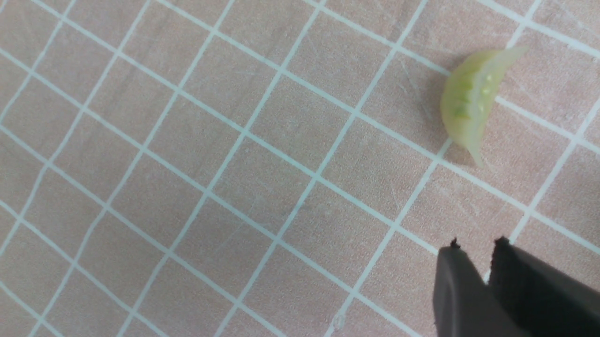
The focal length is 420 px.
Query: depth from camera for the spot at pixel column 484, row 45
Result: That's 21.6 centimeters.
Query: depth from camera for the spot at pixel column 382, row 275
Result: That's 21.5 centimeters.
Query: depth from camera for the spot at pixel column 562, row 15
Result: That's 21.0 centimeters.
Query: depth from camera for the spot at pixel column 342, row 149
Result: That's 22.6 centimeters.
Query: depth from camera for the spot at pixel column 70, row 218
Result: That's 25.5 centimeters.
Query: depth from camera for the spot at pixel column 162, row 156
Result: That's 24.7 centimeters.
